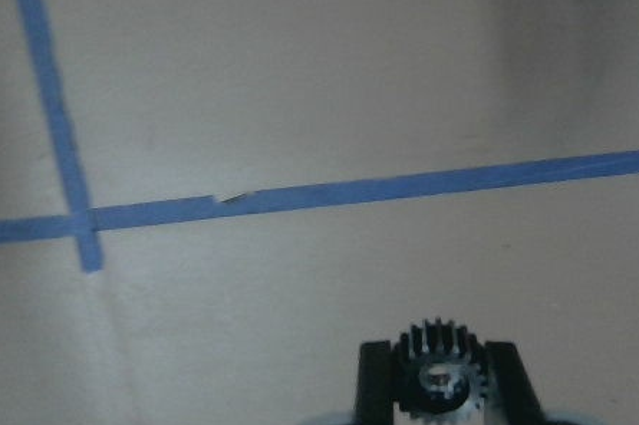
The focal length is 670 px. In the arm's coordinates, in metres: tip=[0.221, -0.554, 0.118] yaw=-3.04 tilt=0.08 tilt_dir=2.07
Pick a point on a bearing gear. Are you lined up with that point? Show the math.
Bearing gear: at (440, 378)
Spot straight below the gripper: (407, 228)
Error right in the picture ~ -0.001 m
Error up in the picture ~ 0.011 m (measured parallel to the ground, though from here the point appears below the landing spot)
Picture right, in the arm's axes = (cos(yaw), sin(yaw)) = (cos(-3.04), sin(-3.04)) = (-0.995, -0.101)
Picture up, in the arm's axes = (-sin(yaw), cos(yaw)) = (0.101, -0.995)
Move = error right * picture right + error up * picture up = -0.001 * (-0.995, -0.101) + 0.011 * (0.101, -0.995) = (0.002, -0.011) m
Target = tip + move = (0.221, -0.554) + (0.002, -0.011) = (0.223, -0.565) m
Distance to move = sqrt(0.002**2 + (-0.011)**2) = 0.011 m
Lined up (within 0.02 m)? 0.011 < 0.02, so yes
